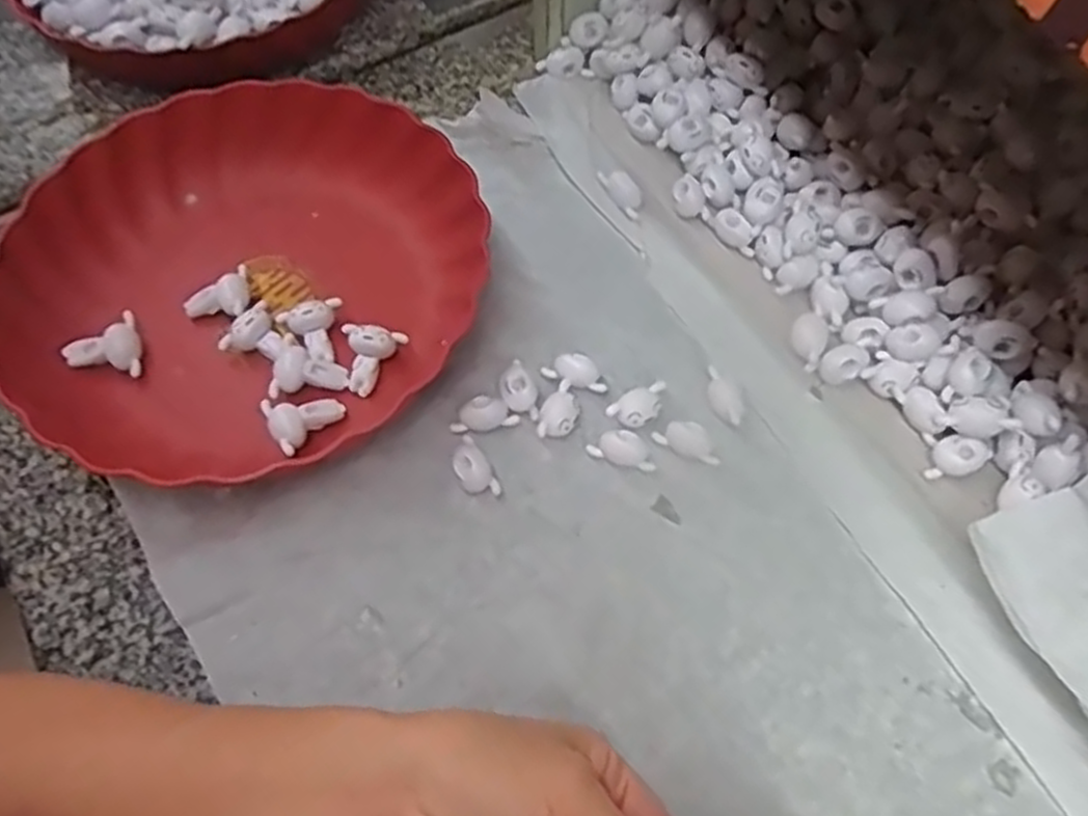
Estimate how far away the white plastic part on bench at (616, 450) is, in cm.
39.3
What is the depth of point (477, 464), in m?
0.378
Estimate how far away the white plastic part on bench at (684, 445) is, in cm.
39.4
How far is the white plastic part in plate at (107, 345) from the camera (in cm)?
41.5
